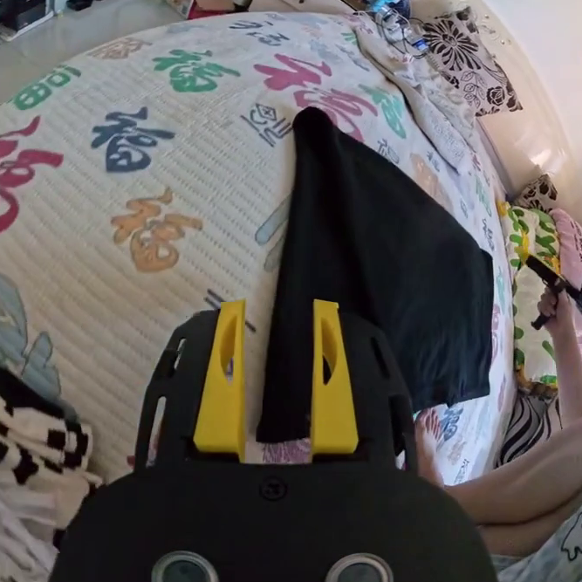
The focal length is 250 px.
The estimated depth of the spot at [274, 440] from the camera is 0.199 meters.
The distance between the lens and the printed bedspread near [120, 157] is 0.171 meters.
In this image, the depth of the black short-sleeve shirt near [381, 262] is roughly 0.304 meters.
